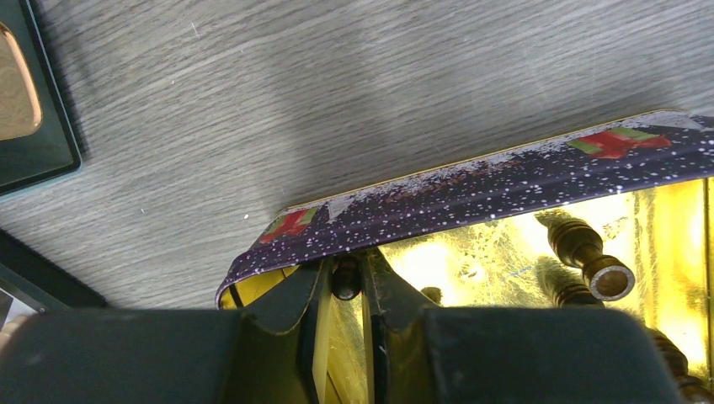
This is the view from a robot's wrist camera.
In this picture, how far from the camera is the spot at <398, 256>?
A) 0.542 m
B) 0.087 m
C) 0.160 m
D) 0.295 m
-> C
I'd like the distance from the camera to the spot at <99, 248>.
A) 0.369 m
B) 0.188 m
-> B
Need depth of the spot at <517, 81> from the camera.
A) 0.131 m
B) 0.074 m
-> A
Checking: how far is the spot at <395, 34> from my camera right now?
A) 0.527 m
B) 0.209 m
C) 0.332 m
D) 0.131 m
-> D
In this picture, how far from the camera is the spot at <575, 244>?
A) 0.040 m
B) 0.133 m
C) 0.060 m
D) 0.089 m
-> B
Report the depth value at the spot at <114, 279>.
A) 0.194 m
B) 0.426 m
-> A
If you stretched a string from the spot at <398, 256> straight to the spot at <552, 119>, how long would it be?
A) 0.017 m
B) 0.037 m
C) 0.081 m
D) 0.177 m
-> C
